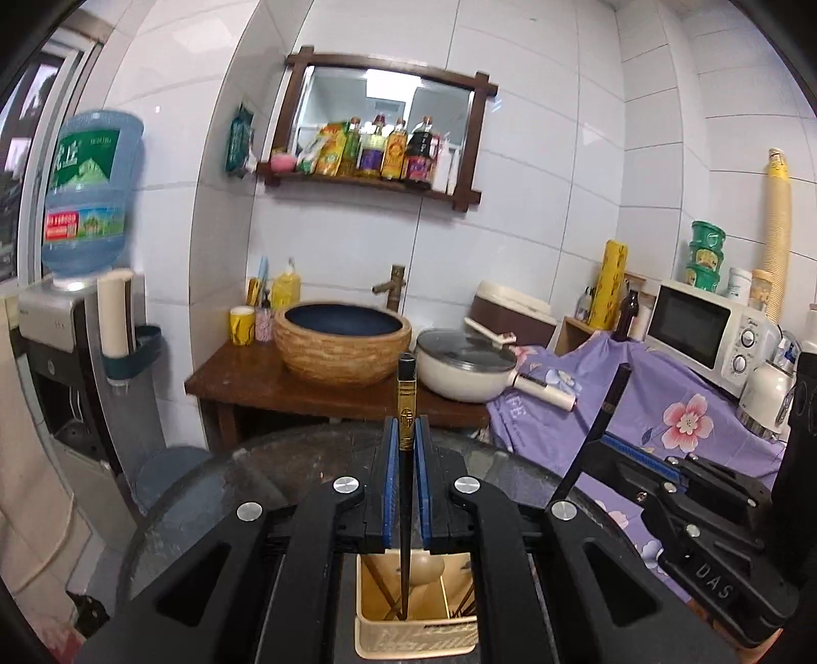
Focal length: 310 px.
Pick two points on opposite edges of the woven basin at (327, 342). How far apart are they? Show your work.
True size ≈ 32.6 cm
Edges: (275, 336), (401, 351)
Size in pixels = √((401 − 275)² + (351 − 336)²) = 127 px
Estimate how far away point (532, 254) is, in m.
1.13
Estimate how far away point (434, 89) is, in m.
0.88
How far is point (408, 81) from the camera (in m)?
0.86
